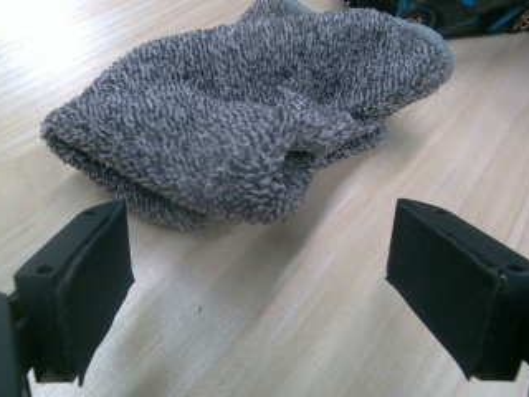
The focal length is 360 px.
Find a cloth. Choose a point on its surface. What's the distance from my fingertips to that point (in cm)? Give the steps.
Where the fingertips would meet: at (255, 222), depth ≈ 11.4 cm
Cloth: at (247, 106), depth ≈ 11.1 cm
Forward = object depth - fingertip depth = 11.1 - 11.4 = -0.3 cm
Right of the fingertips ≈ -0.3 cm
Down from the fingertips ≈ -3.6 cm
Straight-line distance = √(forward² + right² + down²) = √((-0.3)² + (-0.3)² + (-3.6)²) = 3.6 cm
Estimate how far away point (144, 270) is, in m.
0.135
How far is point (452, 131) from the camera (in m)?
0.187
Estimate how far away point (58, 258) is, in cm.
6.4
